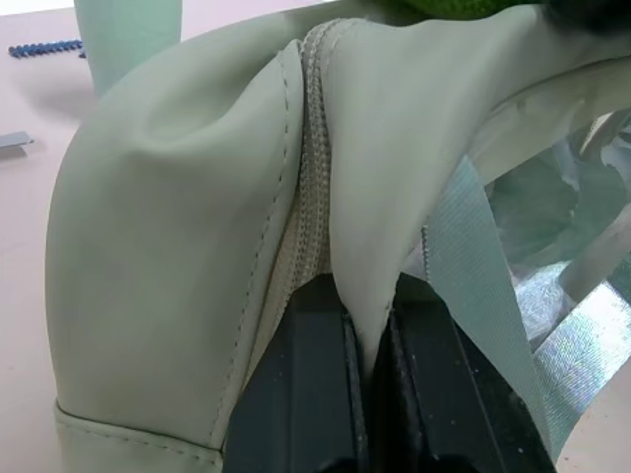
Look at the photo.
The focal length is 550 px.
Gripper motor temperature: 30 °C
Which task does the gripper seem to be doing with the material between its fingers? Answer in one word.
Grasping
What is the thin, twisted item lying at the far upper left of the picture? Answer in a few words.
A blue spiral-shaped object
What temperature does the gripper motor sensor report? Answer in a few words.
30 °C
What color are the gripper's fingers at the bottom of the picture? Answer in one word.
Black
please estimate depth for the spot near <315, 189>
97 mm.
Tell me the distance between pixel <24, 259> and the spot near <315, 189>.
232 mm.
